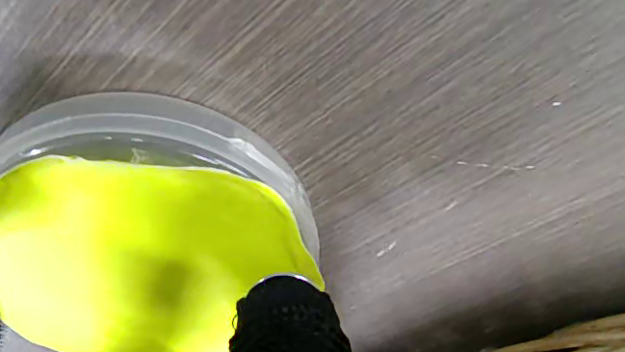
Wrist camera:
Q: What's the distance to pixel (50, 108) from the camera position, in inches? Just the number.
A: 4.1
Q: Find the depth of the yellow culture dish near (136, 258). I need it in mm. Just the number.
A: 97
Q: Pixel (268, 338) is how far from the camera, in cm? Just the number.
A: 8.1
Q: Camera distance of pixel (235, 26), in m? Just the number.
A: 0.102
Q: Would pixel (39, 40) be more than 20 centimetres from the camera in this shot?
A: no
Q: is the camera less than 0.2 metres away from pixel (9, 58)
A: yes
